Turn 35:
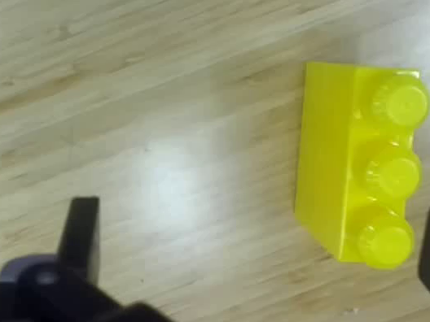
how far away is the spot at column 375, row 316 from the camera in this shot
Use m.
0.398 m
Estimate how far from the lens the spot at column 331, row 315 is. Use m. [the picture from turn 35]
0.394 m
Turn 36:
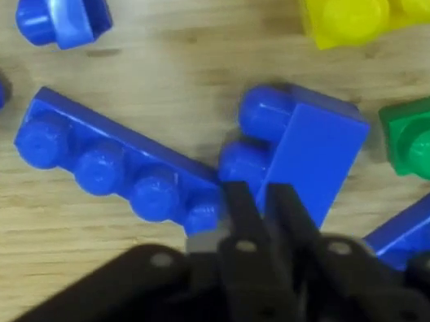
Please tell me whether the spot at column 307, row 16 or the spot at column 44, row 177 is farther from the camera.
the spot at column 44, row 177
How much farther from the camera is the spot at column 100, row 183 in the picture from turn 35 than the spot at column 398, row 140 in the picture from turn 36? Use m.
0.051 m
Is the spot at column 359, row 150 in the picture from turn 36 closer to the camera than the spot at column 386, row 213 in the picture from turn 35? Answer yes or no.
no
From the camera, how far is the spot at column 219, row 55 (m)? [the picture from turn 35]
0.351 m
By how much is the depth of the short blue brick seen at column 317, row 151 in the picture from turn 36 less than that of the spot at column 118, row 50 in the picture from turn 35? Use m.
0.045 m
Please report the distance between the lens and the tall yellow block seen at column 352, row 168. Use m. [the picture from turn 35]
0.293 m
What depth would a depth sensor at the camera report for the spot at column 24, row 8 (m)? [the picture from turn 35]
0.333 m
